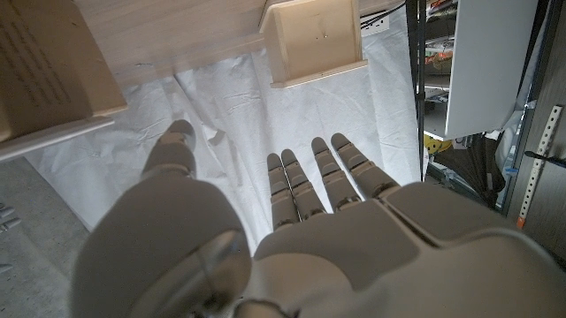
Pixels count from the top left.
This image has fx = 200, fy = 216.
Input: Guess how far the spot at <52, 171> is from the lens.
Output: About 0.848m from the camera.
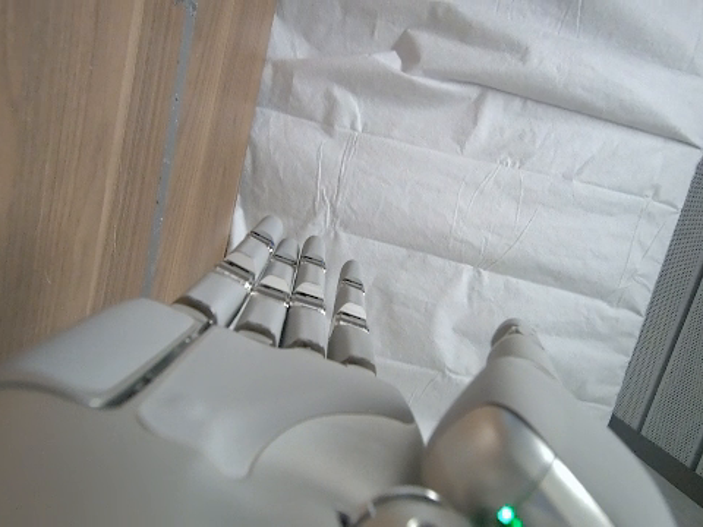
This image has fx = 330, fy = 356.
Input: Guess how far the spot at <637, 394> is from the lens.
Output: About 1.247m from the camera.
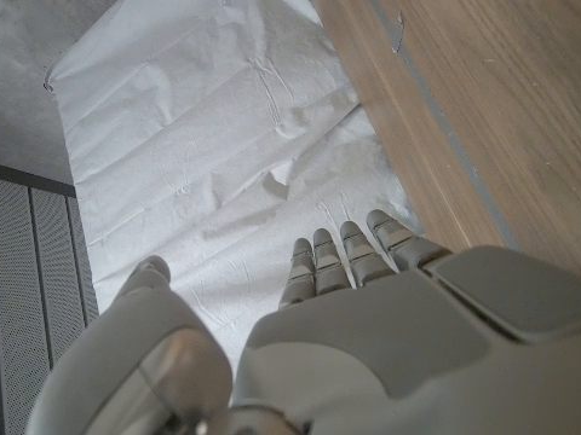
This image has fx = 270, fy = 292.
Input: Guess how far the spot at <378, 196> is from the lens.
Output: About 0.621m from the camera.
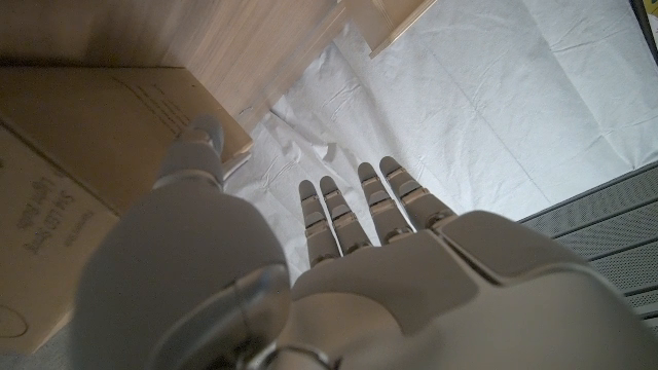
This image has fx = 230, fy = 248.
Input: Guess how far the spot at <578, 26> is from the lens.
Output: About 0.563m from the camera.
